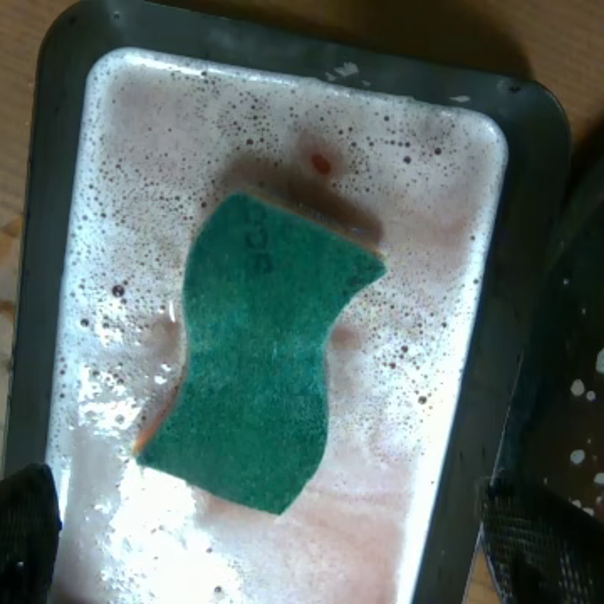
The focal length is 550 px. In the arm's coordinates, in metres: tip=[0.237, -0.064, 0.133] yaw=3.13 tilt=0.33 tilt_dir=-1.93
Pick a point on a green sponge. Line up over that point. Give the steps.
Green sponge: pixel (260, 354)
Going straight down, the gripper lands at: (234, 345)
Offset right in the picture ≈ 0.010 m
Offset up in the picture ≈ -0.005 m
Picture right, in the arm's axes = (cos(yaw), sin(yaw)) = (cos(3.13), sin(3.13)) = (-1.000, 0.012)
Picture up, in the arm's axes = (-sin(yaw), cos(yaw)) = (-0.012, -1.000)
Move = offset right · picture right + offset up · picture up = 0.010 · (-1.000, 0.012) + (-0.005) · (-0.012, -1.000) = (-0.010, 0.005) m
New position = tip + move = (0.237, -0.064) + (-0.010, 0.005) = (0.227, -0.059) m
Length of the move = √((-0.010)² + 0.005²) = 0.011 m
Lined up to begin with (within 0.02 m)? 0.011 < 0.02, so yes
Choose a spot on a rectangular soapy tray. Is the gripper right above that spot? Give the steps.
Rectangular soapy tray: pixel (52, 302)
Going straight down, the gripper lands at: (234, 345)
Offset right in the picture ≈ -0.071 m
Offset up in the picture ≈ 0.014 m
Picture right, in the arm's axes = (cos(yaw), sin(yaw)) = (cos(3.13), sin(3.13)) = (-1.000, 0.012)
Picture up, in the arm's axes = (-sin(yaw), cos(yaw)) = (-0.012, -1.000)
Move = offset right · picture right + offset up · picture up = -0.071 · (-1.000, 0.012) + 0.014 · (-0.012, -1.000) = (0.071, -0.015) m
New position = tip + move = (0.237, -0.064) + (0.071, -0.015) = (0.308, -0.079) m
Length of the move = √(0.071² + (-0.015)²) = 0.073 m
Lined up (within 0.02 m)? 0.073 ≥ 0.02, so no
